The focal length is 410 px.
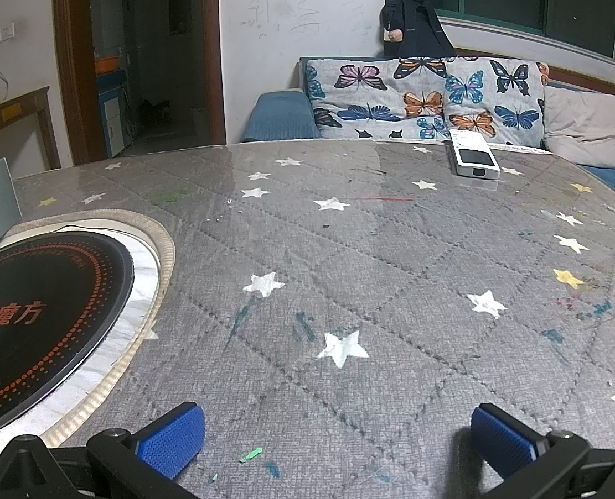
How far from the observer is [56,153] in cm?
188.9

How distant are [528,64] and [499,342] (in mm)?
2011

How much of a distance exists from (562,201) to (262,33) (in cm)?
177.0

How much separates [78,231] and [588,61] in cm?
336.8

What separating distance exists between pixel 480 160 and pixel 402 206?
152 millimetres

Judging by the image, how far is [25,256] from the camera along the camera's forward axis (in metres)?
0.298

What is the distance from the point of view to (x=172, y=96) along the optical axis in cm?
379.9

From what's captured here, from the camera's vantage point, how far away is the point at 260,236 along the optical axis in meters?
0.287

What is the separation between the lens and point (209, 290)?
0.764 ft

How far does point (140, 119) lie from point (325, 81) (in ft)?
8.693

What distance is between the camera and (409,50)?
1.665m

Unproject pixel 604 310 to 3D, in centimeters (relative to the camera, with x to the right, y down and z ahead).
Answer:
(18.1, 3.1, 20.2)

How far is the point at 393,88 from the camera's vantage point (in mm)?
1645

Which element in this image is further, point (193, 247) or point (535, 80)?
point (535, 80)

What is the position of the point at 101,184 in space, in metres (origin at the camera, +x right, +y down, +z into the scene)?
(-0.232, -0.080, 0.422)

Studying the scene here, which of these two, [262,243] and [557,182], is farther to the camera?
[557,182]

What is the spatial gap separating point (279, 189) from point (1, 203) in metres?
0.289

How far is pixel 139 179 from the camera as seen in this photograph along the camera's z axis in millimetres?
419

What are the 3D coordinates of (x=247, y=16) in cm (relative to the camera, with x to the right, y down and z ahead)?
(-29.3, -110.7, 170.8)

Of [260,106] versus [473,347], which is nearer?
[473,347]

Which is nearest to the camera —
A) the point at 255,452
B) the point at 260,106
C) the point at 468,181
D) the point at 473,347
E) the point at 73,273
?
the point at 255,452

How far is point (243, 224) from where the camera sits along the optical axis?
1.007ft

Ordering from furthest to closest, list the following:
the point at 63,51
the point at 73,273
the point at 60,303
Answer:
the point at 63,51
the point at 73,273
the point at 60,303
